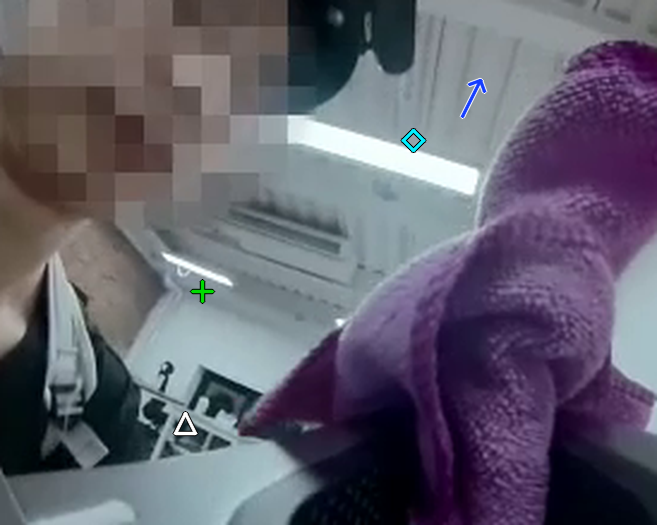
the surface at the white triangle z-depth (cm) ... 444
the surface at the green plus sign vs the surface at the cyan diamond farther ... surface at the green plus sign
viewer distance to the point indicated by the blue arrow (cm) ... 170
